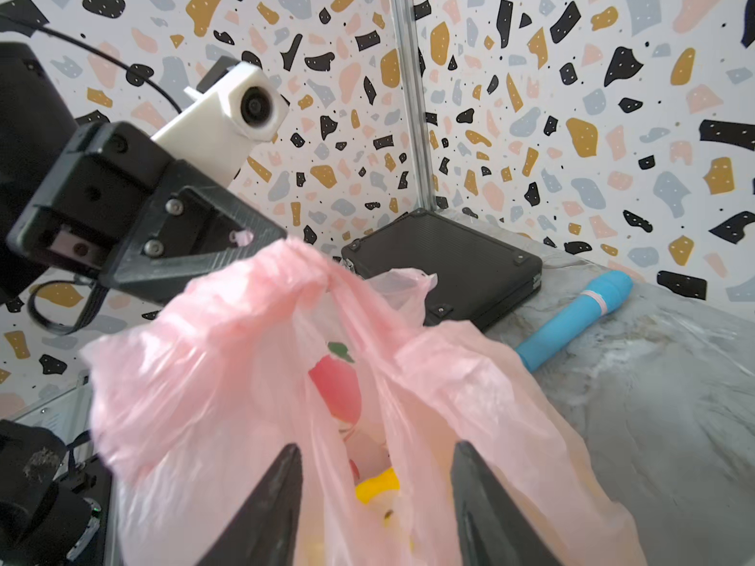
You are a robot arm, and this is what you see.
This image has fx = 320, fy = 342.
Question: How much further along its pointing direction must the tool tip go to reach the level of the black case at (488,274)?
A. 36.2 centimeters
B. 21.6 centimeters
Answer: A. 36.2 centimeters

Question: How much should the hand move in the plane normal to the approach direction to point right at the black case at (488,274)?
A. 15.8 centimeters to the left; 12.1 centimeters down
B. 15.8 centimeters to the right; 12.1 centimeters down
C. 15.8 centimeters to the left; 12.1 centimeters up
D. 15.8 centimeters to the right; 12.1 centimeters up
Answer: B. 15.8 centimeters to the right; 12.1 centimeters down

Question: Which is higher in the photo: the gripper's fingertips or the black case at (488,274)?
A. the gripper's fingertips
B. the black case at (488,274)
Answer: B. the black case at (488,274)

